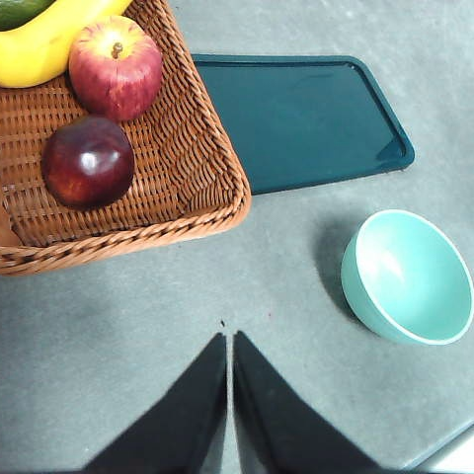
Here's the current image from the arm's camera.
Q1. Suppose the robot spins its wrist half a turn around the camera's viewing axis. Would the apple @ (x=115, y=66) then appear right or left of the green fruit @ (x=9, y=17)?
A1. left

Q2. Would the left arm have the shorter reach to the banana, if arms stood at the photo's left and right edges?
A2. yes

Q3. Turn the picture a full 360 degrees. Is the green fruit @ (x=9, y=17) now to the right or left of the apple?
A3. left

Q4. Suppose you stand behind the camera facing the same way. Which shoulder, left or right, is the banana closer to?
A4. left

